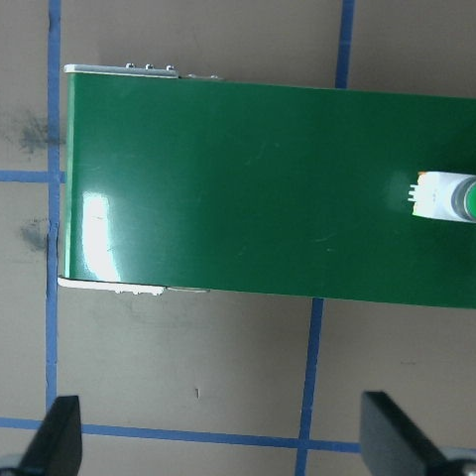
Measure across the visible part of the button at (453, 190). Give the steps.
Actual size ≈ 3.0 cm
Opposite edges: (450, 220), (455, 174)
Size in pixels = √((455 - 450)² + (220 - 174)²) = 46 px
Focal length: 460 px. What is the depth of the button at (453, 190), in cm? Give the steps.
Depth = focal length × actual size / size in pixels = 460 × 3.0 / 46 = 30.0 cm
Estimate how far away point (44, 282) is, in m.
0.418
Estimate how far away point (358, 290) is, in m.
0.336
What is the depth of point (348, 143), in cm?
32.3
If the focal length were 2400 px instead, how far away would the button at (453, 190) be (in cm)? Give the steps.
Depth = focal length × actual size / size in pixels = 2400 × 3.0 / 46 = 156.5 cm
